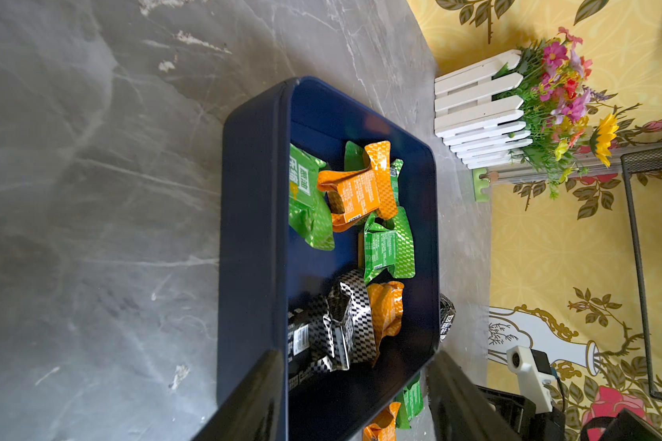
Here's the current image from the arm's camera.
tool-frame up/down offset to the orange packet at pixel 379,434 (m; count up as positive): -0.188
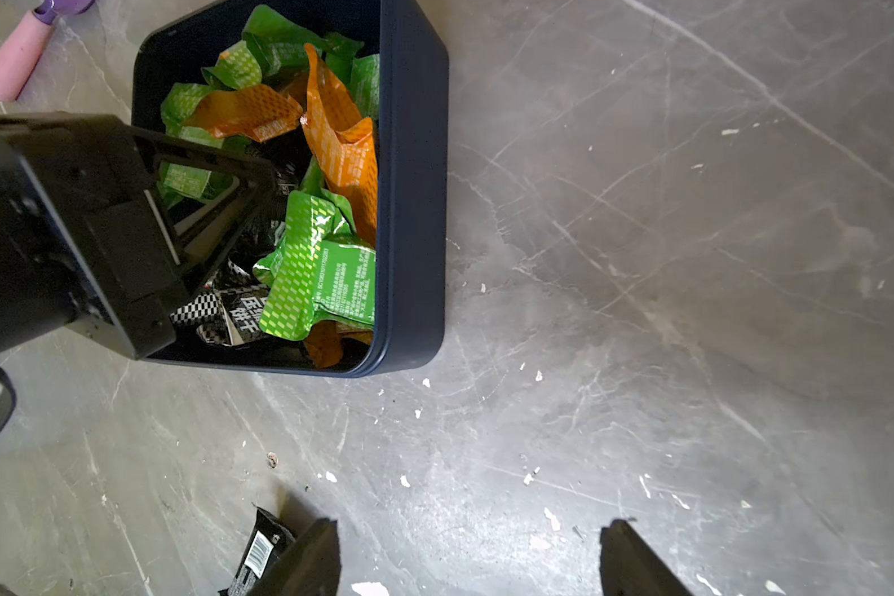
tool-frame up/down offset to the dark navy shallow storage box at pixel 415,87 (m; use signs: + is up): 0.101
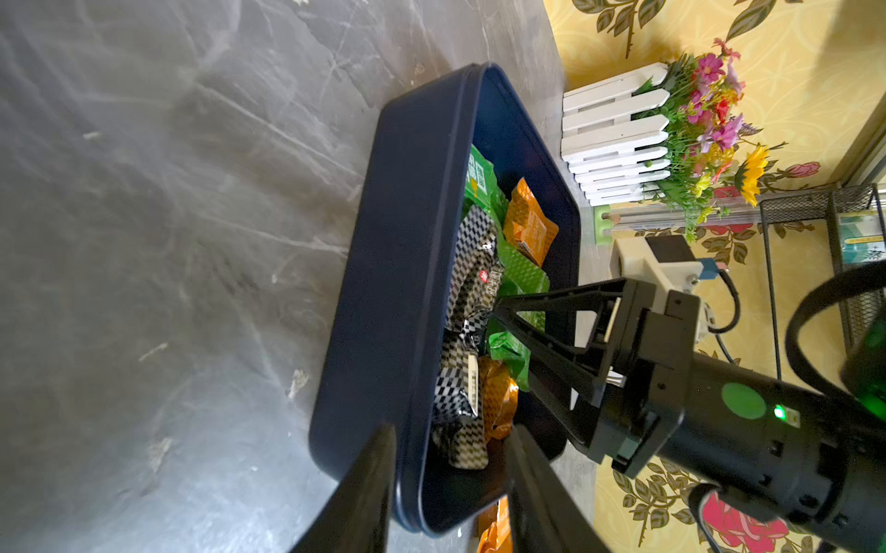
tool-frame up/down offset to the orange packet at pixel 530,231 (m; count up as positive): 0.006
